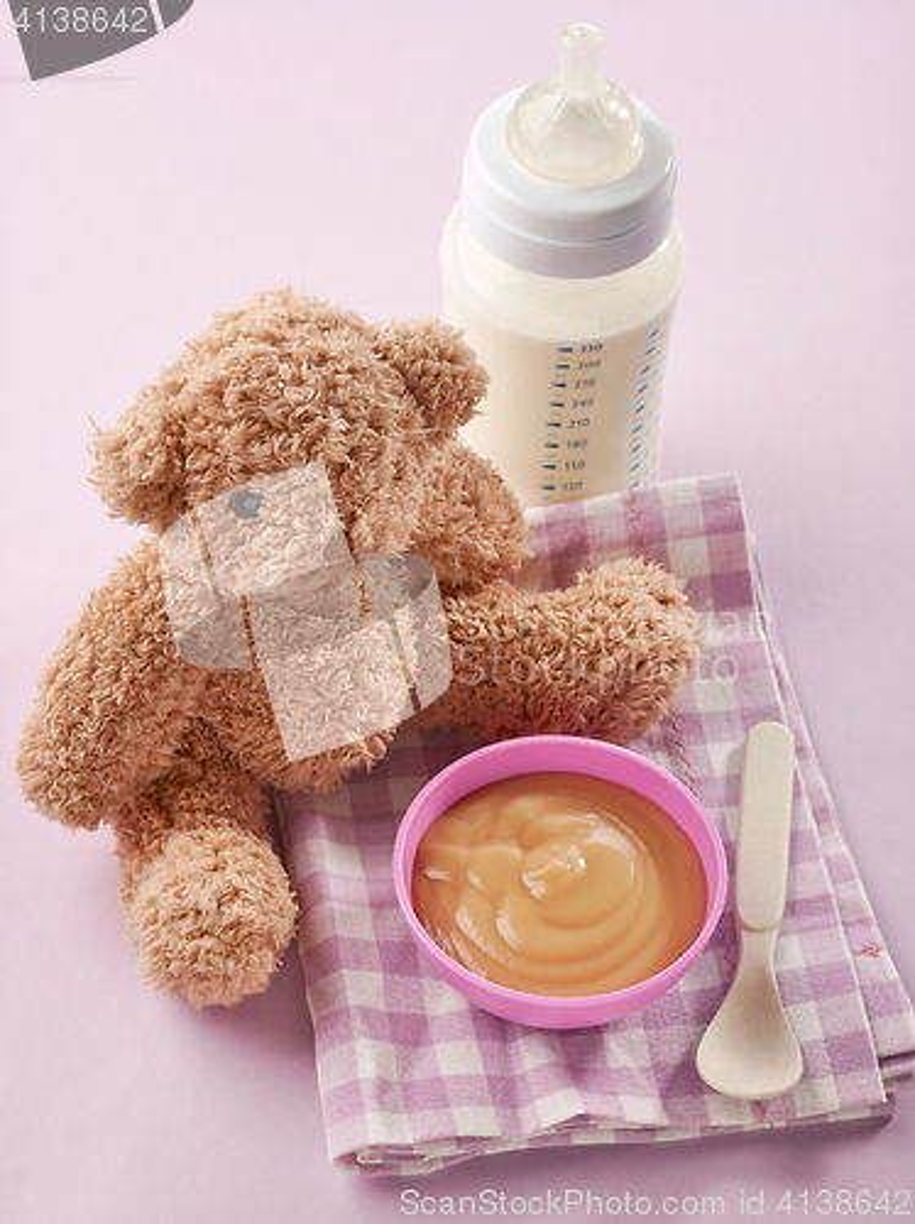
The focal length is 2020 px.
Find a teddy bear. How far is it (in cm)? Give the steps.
Position in the image: (223, 711)
Edge pixels: (121, 897), (483, 373)
Apparent span = sqrt((483 - 121)^2 + (897 - 373)^2) = 637 px
Actual span ≈ 19.9 cm
Distance = focal length * actual span / apparent span = 2020 * 19.9 / 637 = 63.1 cm
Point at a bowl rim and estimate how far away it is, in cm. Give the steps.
Position in the image: (561, 1000)
Edge pixels: (395, 843), (722, 906)
Apparent span = sqrt((722 - 395)^2 + (906 - 843)^2) = 333 px
Actual span ≈ 10.1 cm
Distance = focal length * actual span / apparent span = 2020 * 10.1 / 333 = 61.3 cm
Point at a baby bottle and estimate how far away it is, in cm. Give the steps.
Position in the image: (566, 277)
Edge pixels: (566, 498), (571, 28)
Apparent span = sqrt((571 - 566)^2 + (498 - 28)^2) = 470 px
Actual span ≈ 16.3 cm
Distance = focal length * actual span / apparent span = 2020 * 16.3 / 470 = 70.1 cm
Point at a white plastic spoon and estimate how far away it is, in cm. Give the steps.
Position in the image: (759, 914)
Edge pixels: (744, 1095), (769, 723)
Apparent span = sqrt((769 - 744)^2 + (1095 - 723)^2) = 373 px
Actual span ≈ 11.9 cm
Distance = focal length * actual span / apparent span = 2020 * 11.9 / 373 = 64.4 cm
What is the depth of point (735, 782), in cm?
69.9
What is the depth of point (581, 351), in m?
0.705
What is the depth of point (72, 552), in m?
0.805
